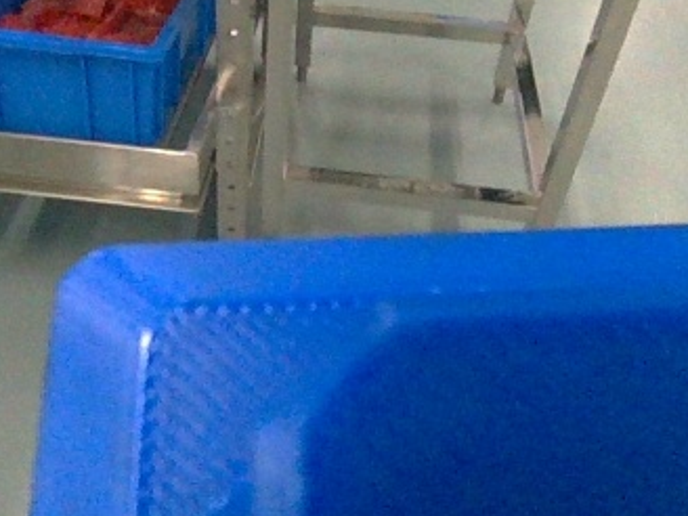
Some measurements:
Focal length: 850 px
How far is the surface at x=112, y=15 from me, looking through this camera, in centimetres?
138.3 centimetres
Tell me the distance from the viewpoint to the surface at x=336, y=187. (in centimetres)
145.5 centimetres
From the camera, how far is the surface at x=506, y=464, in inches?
2.7 inches
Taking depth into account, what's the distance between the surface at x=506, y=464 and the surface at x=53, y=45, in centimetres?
115.1 centimetres
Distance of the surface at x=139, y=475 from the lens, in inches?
2.8 inches
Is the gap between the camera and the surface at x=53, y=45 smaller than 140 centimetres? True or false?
true
